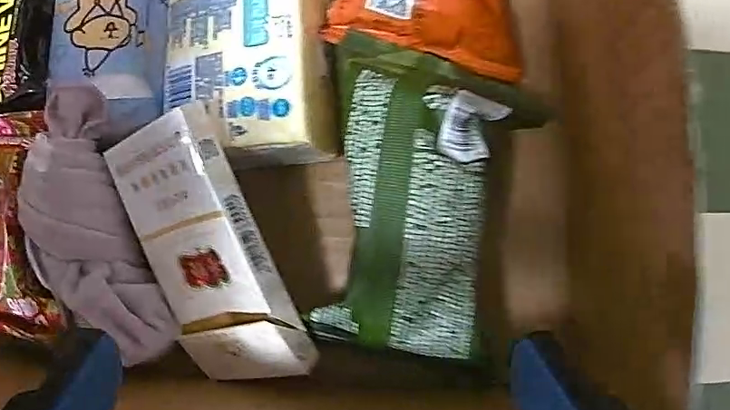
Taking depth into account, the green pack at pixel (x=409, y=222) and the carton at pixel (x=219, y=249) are 2.7 in apart.
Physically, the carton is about 4.2 in in length.
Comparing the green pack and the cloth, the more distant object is the cloth.
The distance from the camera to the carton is 7.8 in.
